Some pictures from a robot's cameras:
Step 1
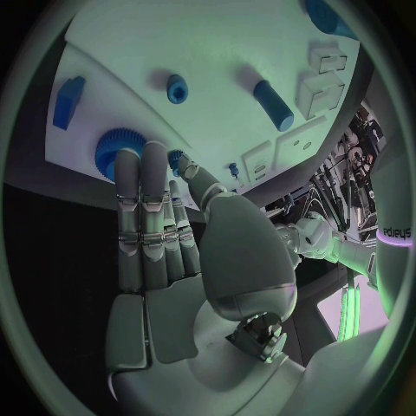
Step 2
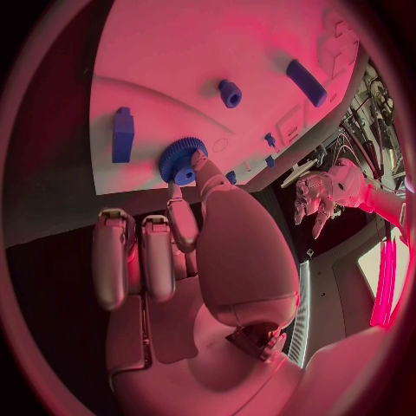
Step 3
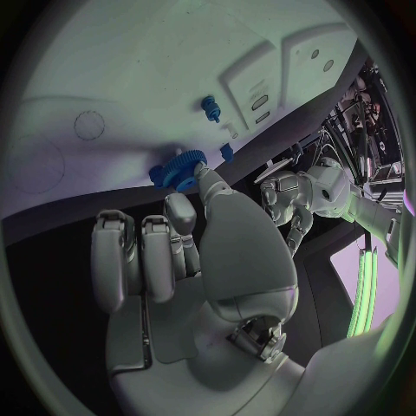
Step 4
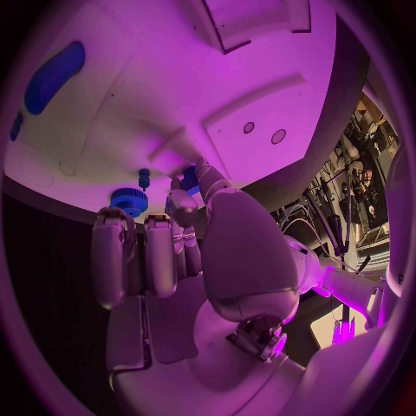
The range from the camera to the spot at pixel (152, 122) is 85 millimetres.
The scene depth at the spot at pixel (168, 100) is 75 millimetres.
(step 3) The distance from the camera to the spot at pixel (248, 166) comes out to 429 millimetres.
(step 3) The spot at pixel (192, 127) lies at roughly 117 millimetres from the camera.
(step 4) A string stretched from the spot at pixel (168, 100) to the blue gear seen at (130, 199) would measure 121 millimetres.
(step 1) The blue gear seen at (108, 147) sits 76 millimetres from the camera.
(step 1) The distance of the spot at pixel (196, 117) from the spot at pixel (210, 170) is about 97 millimetres.
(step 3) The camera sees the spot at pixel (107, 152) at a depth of 78 millimetres.
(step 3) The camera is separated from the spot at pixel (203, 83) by 73 millimetres.
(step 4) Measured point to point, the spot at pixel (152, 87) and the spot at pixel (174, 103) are 21 millimetres apart.
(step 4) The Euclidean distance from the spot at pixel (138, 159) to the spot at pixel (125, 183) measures 44 millimetres.
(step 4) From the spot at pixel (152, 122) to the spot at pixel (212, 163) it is 88 millimetres.
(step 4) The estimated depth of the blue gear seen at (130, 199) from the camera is 147 millimetres.
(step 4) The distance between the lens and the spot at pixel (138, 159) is 112 millimetres.
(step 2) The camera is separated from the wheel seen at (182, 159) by 115 millimetres.
